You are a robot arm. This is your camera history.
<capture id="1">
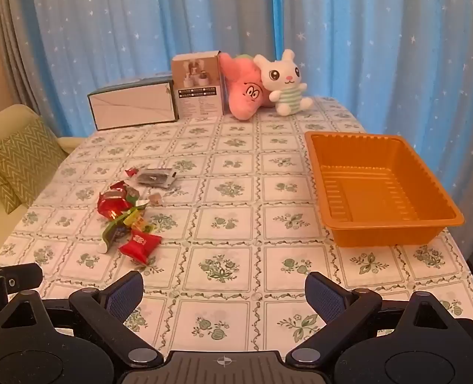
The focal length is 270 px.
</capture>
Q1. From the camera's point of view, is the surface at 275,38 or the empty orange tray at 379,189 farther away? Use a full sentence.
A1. Ranking the empty orange tray at 379,189 and the surface at 275,38 by depth, the farther comes out as the surface at 275,38.

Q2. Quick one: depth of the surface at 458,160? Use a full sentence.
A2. The distance between the lens and the surface at 458,160 is 36.3 in.

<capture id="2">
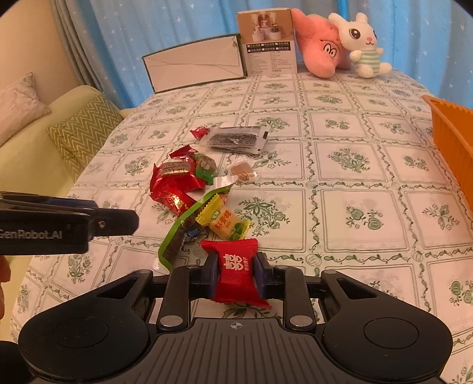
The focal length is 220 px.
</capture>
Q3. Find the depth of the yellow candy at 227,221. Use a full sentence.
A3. Seen from the camera, the yellow candy at 227,221 lies at a depth of 7.7 in.

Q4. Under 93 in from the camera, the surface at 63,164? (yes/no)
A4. Yes

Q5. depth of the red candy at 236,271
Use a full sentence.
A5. From the lens, the red candy at 236,271 is about 4.9 in away.

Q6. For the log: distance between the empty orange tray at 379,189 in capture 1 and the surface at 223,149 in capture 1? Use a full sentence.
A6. The straight-line distance between the empty orange tray at 379,189 in capture 1 and the surface at 223,149 in capture 1 is 13.5 in.

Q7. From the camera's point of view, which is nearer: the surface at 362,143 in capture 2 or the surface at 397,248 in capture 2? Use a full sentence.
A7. The surface at 362,143 in capture 2 and the surface at 397,248 in capture 2 differ in depth, and the closer of them is the surface at 397,248 in capture 2.

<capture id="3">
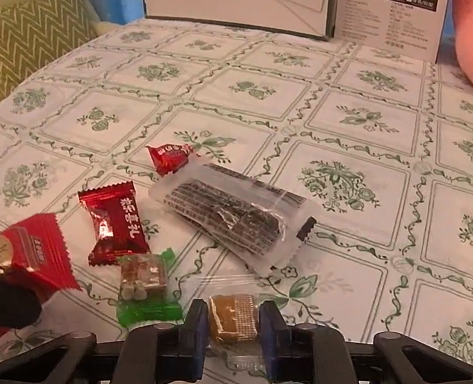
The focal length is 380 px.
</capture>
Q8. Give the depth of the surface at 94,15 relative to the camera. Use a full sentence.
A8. The surface at 94,15 sits 47.4 in from the camera.

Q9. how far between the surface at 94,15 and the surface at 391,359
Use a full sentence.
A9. The surface at 391,359 lies at a distance from the surface at 94,15 of about 56.0 in.

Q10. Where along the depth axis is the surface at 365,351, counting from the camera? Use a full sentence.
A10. From the viewpoint of this photo, the surface at 365,351 is 3.3 in away.

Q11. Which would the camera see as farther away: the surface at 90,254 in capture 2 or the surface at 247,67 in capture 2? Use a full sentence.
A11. In terms of distance to the camera, between the surface at 90,254 in capture 2 and the surface at 247,67 in capture 2 the larger belongs to the surface at 247,67 in capture 2.

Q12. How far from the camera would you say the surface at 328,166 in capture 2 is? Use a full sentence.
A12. The picture puts the surface at 328,166 in capture 2 at a depth of 9.4 in.

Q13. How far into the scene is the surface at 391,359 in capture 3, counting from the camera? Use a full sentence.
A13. From the lens, the surface at 391,359 in capture 3 is about 2.9 in away.

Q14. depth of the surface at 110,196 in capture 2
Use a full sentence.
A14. Relative to the camera, the surface at 110,196 in capture 2 sits at a depth of 11.1 in.

